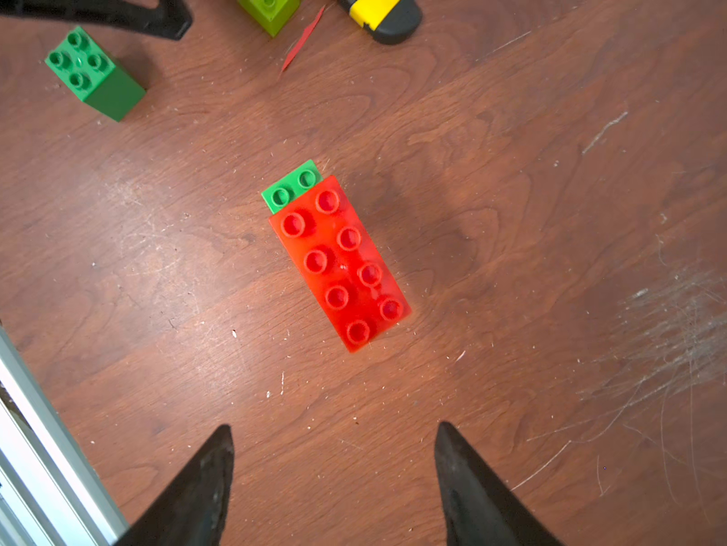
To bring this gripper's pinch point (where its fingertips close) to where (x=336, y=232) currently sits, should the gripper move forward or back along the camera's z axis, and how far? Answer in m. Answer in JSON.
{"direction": "forward", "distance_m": 0.026}

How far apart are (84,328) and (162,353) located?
6.3 cm

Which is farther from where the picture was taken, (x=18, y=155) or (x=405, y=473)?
(x=405, y=473)

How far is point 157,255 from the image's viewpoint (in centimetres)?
23.2

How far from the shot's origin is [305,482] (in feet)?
0.917

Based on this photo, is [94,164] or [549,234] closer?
[94,164]

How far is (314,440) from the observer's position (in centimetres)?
27.5

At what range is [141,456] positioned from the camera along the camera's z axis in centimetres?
25.0

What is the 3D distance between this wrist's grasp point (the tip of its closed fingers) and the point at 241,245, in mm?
188

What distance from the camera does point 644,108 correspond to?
11.36 inches

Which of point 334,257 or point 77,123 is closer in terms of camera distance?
point 334,257

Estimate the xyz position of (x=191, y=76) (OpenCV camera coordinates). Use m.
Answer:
(-0.131, -0.139, 0.219)

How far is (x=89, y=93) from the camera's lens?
17.9 centimetres

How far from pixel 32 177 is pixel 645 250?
523mm

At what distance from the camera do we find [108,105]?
19.7 centimetres

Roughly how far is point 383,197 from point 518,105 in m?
0.135

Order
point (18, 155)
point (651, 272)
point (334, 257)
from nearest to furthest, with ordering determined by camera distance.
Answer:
1. point (334, 257)
2. point (18, 155)
3. point (651, 272)

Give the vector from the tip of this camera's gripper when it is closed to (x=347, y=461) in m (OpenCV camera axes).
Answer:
(-0.008, 0.112, 0.188)

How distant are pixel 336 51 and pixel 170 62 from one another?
12.7 centimetres

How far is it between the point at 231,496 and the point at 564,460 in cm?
32.1

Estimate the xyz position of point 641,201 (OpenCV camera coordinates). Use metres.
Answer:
(0.250, -0.061, 0.300)

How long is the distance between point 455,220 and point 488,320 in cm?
9.0

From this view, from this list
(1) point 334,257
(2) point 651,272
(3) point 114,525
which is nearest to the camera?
(1) point 334,257

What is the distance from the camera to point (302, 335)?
0.261 m

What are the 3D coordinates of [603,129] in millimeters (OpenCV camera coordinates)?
(208, -117, 284)

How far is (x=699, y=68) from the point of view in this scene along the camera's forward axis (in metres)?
0.293

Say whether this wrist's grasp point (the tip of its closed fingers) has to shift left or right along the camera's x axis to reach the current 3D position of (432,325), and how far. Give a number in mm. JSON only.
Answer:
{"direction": "right", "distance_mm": 68}
